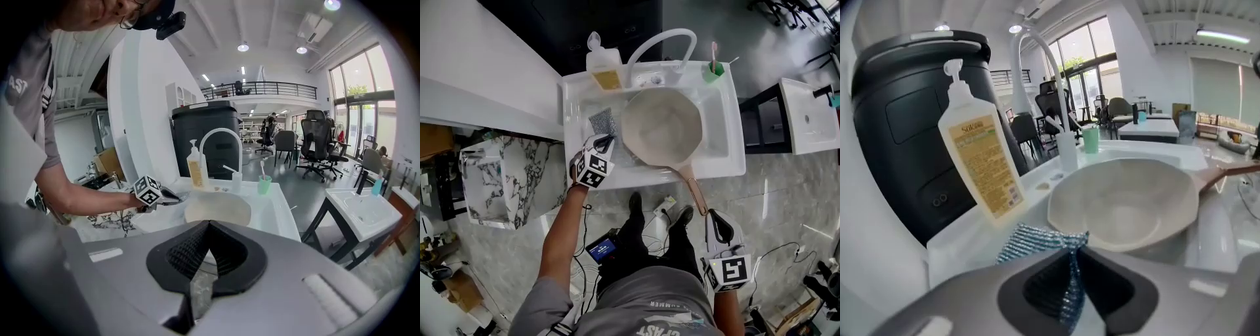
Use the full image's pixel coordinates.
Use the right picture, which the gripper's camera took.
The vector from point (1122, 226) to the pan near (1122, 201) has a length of 0.09 metres.
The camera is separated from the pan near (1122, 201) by 0.29 metres.
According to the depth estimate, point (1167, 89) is 2.62 metres from the camera.
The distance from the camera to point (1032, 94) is 6.08 metres.
